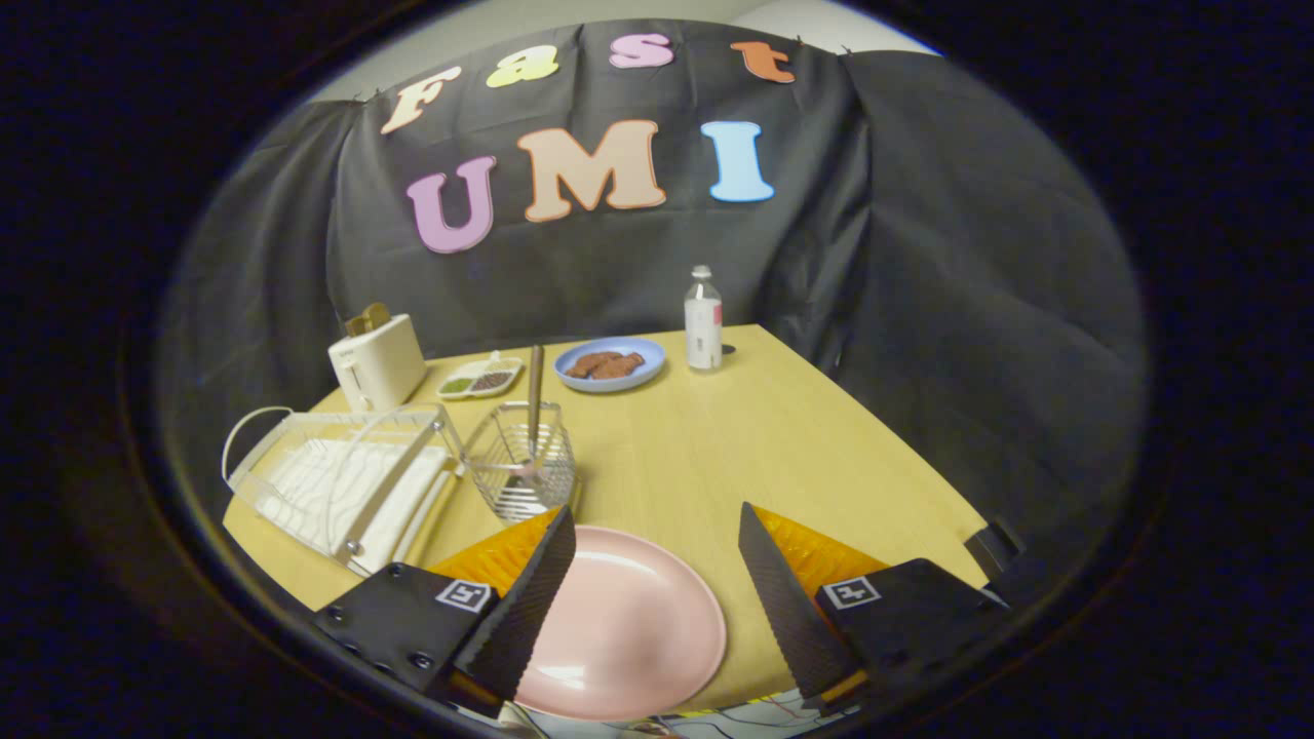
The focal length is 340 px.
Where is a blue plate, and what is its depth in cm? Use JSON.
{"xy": [622, 345], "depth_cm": 67.8}
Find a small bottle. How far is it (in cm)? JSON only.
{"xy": [700, 299], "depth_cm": 52.6}
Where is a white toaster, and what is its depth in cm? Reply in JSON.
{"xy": [376, 357], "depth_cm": 45.1}
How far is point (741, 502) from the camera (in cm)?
32.5
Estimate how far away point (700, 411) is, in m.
0.481
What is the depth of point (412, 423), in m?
0.337
